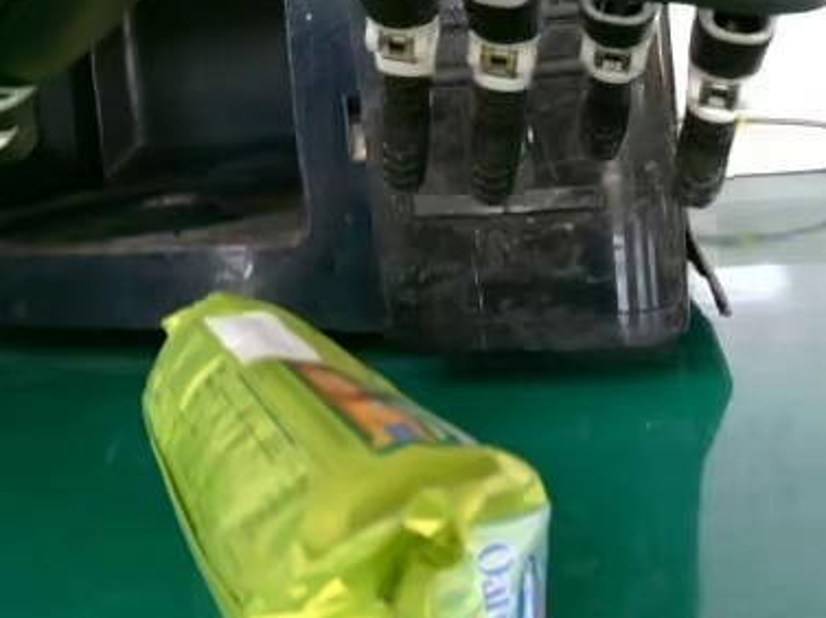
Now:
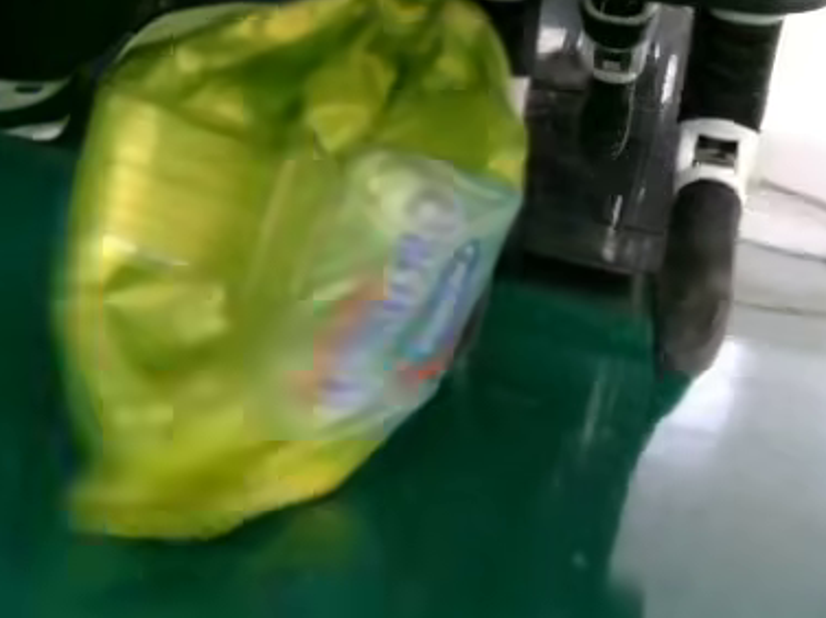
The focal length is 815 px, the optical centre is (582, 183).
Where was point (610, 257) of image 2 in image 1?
[625, 342]
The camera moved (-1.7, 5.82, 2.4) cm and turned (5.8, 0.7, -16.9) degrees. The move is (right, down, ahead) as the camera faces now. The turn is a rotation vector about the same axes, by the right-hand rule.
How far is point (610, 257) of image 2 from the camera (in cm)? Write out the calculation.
Match in image 1: (625, 342)
Lens distortion: small
Corrected for the turn = (625, 342) rotated by (-5.8, -0.7, 16.9) degrees = (555, 433)
Shift in y = 433 − 257 = 176 px
Pixels from centre = 433 − 183 = 250 px
Depth = (focal length × move down − pixels from centre × move ahead) ÷ shift = (815 × 5.82 − 250 × 2.4) ÷ 176 = (4743.3 − 600) ÷ 176 = 4143.3 ÷ 176 = 23.5 cm
